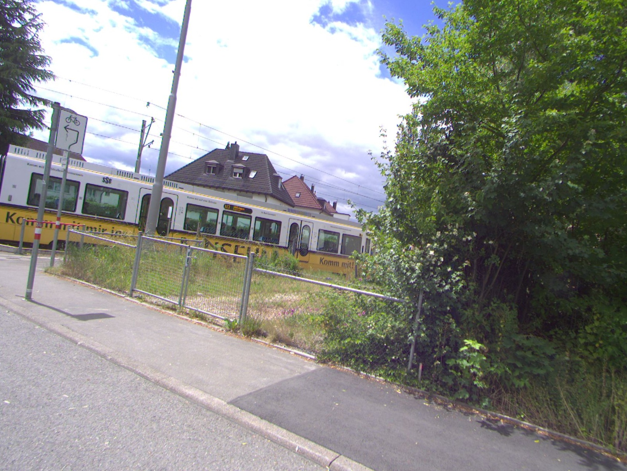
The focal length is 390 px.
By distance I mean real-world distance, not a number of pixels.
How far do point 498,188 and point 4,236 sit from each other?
1685cm

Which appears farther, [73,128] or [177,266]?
[177,266]

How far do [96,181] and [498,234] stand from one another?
16.0 meters

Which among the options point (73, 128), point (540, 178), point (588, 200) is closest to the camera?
point (588, 200)

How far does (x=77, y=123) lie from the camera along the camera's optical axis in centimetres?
676

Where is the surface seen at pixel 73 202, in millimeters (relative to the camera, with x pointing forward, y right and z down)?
(17221, -10137, -1345)

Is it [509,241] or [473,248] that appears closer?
[473,248]

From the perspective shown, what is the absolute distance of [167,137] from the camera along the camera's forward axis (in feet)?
45.1

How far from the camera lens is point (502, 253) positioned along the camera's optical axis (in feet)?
15.2

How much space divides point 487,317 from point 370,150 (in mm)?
2375

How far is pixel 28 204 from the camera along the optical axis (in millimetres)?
14993

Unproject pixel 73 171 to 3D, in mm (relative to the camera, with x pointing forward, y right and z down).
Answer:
(15555, -9164, -2342)

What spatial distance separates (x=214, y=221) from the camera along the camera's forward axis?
61.0 feet

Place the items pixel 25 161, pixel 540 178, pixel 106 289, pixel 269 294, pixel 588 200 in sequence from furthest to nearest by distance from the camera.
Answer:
1. pixel 25 161
2. pixel 269 294
3. pixel 106 289
4. pixel 540 178
5. pixel 588 200

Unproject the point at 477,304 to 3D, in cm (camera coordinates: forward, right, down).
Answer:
(449, 197, 80)

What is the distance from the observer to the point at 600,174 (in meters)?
4.46

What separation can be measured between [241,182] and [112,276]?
34.1m

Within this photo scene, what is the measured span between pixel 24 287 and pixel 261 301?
4386mm

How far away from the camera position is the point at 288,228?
23.3 meters

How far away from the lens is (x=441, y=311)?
426 centimetres

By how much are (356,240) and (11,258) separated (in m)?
18.3

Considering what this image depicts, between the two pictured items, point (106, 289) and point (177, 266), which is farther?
point (177, 266)

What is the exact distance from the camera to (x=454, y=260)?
4737mm
